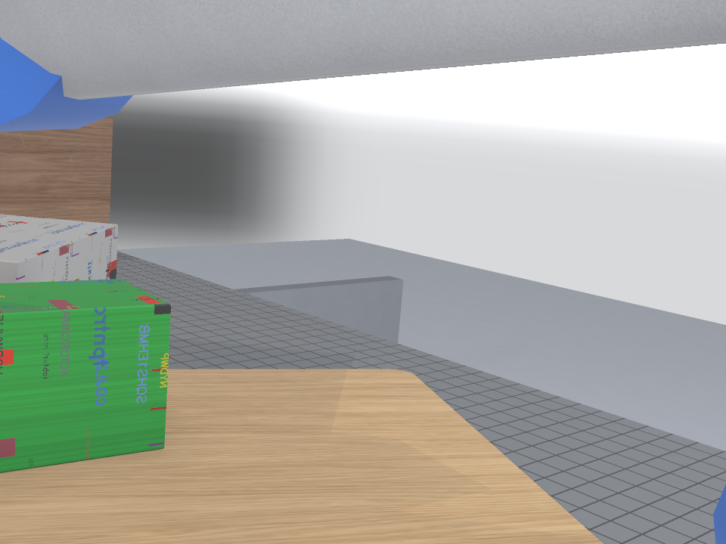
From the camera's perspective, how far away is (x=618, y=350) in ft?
13.19

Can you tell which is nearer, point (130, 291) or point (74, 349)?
point (74, 349)

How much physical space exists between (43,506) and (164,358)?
99mm

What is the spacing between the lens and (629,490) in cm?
49.5

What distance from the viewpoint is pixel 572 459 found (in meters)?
0.54

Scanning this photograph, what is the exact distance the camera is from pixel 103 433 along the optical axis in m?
0.47

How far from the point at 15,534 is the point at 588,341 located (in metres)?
3.94

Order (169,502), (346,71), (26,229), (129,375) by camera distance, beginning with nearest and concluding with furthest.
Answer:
(346,71), (169,502), (129,375), (26,229)

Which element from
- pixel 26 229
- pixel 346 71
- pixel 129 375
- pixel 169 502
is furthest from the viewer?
pixel 26 229

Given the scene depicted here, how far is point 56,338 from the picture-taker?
452 mm

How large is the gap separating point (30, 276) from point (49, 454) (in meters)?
0.12

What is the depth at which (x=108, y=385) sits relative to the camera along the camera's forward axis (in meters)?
0.47

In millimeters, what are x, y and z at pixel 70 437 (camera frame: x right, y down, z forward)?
(-143, 81, 466)

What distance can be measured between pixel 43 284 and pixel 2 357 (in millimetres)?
74

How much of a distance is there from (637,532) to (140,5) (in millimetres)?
334

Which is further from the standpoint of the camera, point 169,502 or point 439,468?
point 439,468

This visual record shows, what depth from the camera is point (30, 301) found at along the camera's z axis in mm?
465

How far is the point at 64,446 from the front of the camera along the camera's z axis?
46.5 centimetres

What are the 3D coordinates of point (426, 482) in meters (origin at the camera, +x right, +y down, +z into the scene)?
(0.032, 0.107, 0.481)

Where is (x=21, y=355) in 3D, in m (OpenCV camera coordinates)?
(-0.160, 0.039, 0.444)

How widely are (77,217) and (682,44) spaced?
99.5 cm

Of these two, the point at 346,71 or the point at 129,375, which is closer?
the point at 346,71

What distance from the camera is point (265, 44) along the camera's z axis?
0.747 ft
